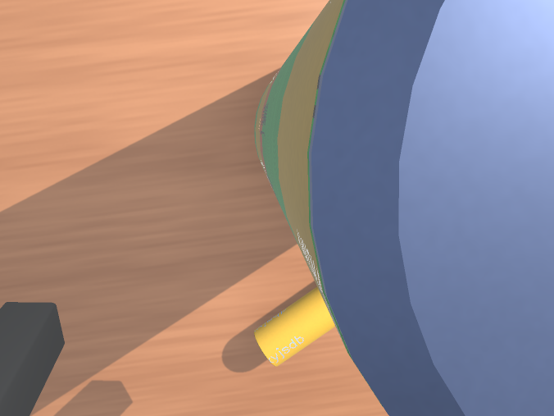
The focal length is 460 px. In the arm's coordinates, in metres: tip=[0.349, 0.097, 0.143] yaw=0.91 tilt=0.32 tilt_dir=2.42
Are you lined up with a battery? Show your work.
Battery: at (294, 328)
Going straight down, the gripper lands at: (244, 229)
Error right in the image ≈ 0.017 m
Error up in the image ≈ -0.030 m
Image right, in the arm's axes = (cos(yaw), sin(yaw)) = (cos(0.91), sin(0.91)) = (0.614, 0.790)
Image up, in the arm's axes = (-sin(yaw), cos(yaw)) = (-0.790, 0.614)
Move = error right * image right + error up * image up = 0.017 * (0.614, 0.790) + (-0.030) * (-0.790, 0.614) = (0.034, -0.005) m
Target = tip + move = (0.349, 0.097) + (0.034, -0.005) = (0.383, 0.092) m
Length of the move = sqrt(0.034^2 + (-0.005)^2) = 0.034 m
Lined up (within 0.02 m)? 0.034 >= 0.02, so no
